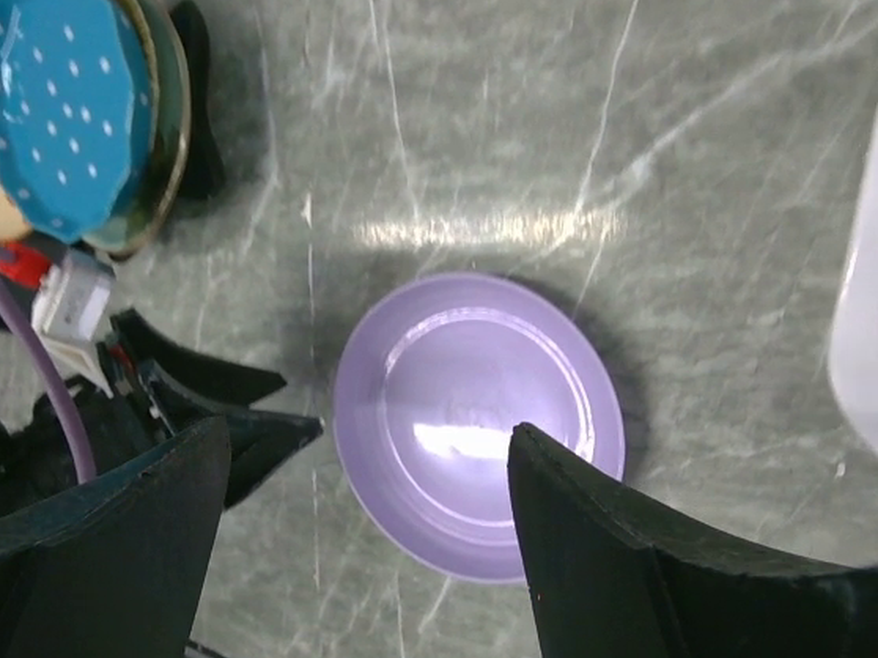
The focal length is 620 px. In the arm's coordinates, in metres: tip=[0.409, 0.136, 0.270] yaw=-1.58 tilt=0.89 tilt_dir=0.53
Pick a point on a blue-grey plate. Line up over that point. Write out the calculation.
Blue-grey plate: at (65, 81)
Going straight down, the gripper lands at: (614, 337)
Gap right in the picture ≈ -0.378 m
Gap up in the picture ≈ 0.180 m
Picture right, in the arm's axes = (cos(yaw), sin(yaw)) = (cos(-1.58), sin(-1.58)) = (-0.009, -1.000)
Picture up, in the arm's axes = (-sin(yaw), cos(yaw)) = (1.000, -0.009)
Move = gap right · picture right + gap up · picture up = -0.378 · (-0.009, -1.000) + 0.180 · (1.000, -0.009) = (0.183, 0.376) m
Target = tip + move = (0.409, 0.136) + (0.183, 0.376) = (0.592, 0.512) m
Distance to move = √(0.183² + 0.376²) = 0.418 m
Lined up before the move (within 0.02 m)? 0.418 ≥ 0.02, so no
